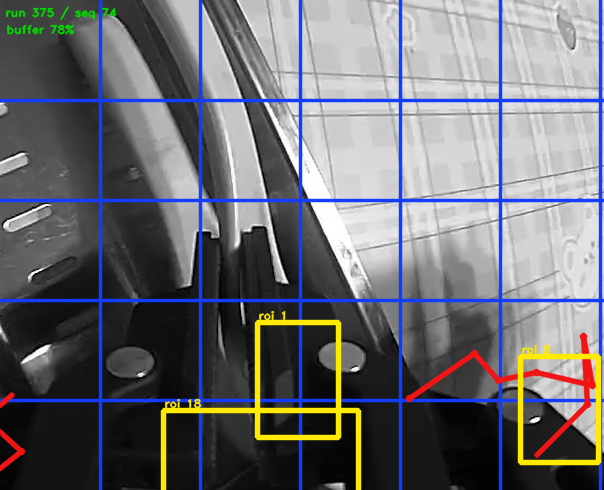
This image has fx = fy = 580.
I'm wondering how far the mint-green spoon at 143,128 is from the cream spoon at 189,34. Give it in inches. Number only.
1.5
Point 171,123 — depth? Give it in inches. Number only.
5.9
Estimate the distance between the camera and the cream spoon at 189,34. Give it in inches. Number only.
4.6
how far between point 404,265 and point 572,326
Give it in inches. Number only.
5.4
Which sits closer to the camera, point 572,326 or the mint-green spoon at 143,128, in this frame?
mint-green spoon at 143,128
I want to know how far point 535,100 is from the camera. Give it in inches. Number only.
11.4
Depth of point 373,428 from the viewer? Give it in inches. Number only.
2.9
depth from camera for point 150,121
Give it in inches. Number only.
5.8
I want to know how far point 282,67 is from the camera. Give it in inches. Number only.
7.8
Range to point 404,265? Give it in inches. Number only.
8.8
